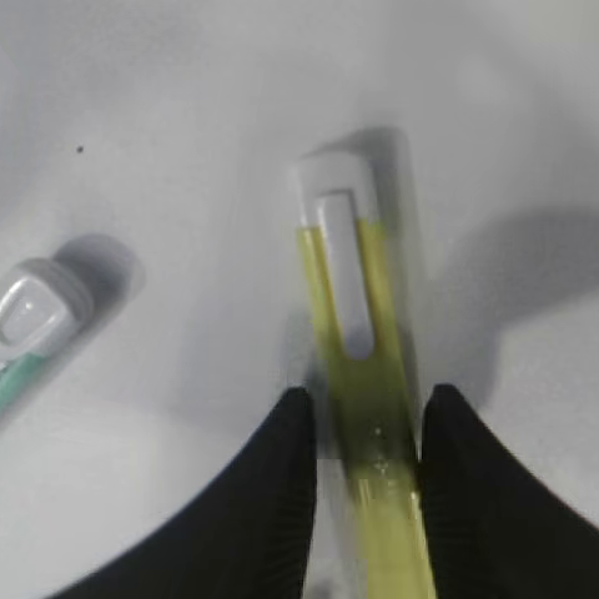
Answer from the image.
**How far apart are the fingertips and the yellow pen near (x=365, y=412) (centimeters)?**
0.5 centimeters away.

